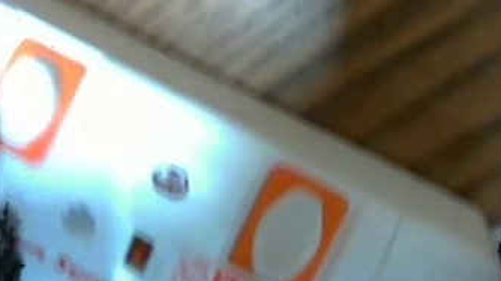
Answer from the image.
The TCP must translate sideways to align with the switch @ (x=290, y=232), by 0.5cm right.
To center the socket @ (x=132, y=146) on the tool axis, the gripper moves 2.3cm left and 2.4cm up.
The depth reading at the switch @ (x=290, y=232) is 8.5cm.
